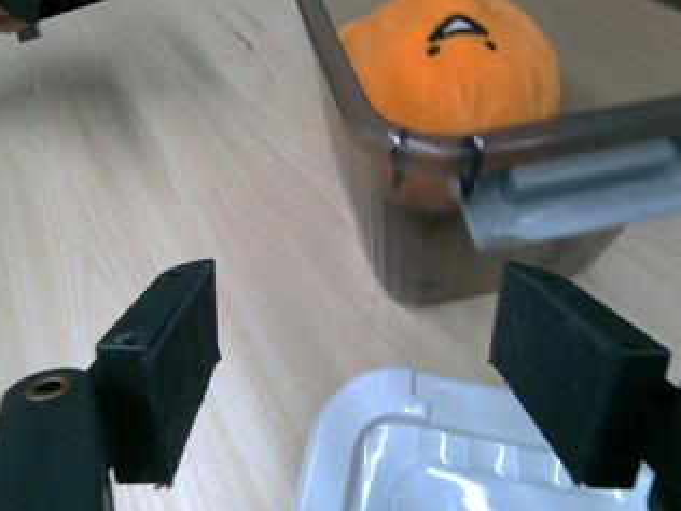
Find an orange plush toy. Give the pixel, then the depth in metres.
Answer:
[451, 63], 0.213 metres

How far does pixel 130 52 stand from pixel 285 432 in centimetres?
39.1

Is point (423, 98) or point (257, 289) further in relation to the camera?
point (257, 289)

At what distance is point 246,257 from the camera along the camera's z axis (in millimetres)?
285

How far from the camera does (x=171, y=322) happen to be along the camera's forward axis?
0.073 metres

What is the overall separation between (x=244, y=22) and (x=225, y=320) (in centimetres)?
33.6

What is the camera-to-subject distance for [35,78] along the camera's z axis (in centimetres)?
41.6

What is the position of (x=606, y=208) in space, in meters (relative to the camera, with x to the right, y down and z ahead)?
(0.087, -0.016, 0.159)

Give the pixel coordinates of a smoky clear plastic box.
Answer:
[414,229]

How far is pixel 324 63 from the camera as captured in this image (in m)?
0.179

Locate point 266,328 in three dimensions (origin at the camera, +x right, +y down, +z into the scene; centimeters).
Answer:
(-4.1, 4.0, 25.6)

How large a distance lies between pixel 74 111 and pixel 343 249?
0.901ft

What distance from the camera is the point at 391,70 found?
22.5 centimetres

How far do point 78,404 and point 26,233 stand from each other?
303 mm

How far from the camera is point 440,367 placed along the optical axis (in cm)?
24.0

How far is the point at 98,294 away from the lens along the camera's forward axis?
0.271 metres

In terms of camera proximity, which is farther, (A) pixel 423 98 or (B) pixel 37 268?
(B) pixel 37 268

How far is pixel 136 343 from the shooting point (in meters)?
0.065
